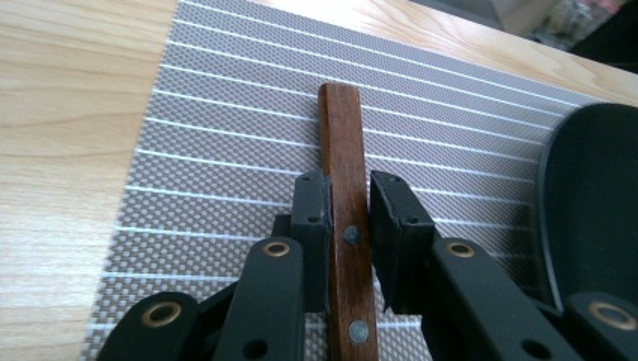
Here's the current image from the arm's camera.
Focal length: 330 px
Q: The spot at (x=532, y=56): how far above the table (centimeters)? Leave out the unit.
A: 0.0
